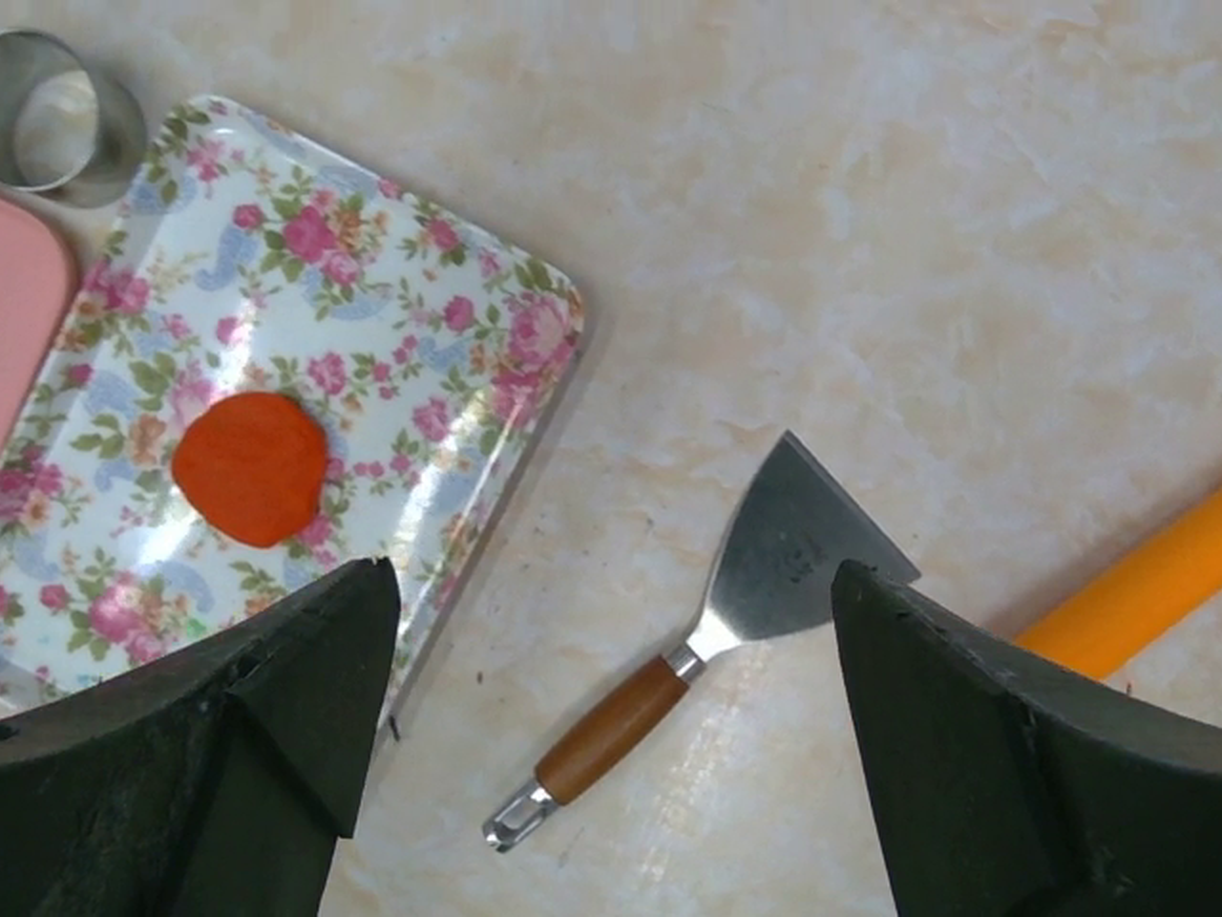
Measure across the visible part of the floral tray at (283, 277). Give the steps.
Physical size ≈ 21.7 cm
Edges: (44, 362), (463, 575)
Size in pixels = √((463 − 44)² + (575 − 362)²) = 470 px
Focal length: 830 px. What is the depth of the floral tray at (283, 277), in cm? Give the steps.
Distance from the camera = focal length × physical size ÷ size in pixels = 830 × 21.7 ÷ 470 = 38.3 cm
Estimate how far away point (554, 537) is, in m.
0.384
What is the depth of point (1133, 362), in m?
0.373
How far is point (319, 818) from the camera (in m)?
0.112
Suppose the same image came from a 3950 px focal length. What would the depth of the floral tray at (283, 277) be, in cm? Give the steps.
Distance from the camera = focal length × physical size ÷ size in pixels = 3950 × 21.7 ÷ 470 = 182.4 cm
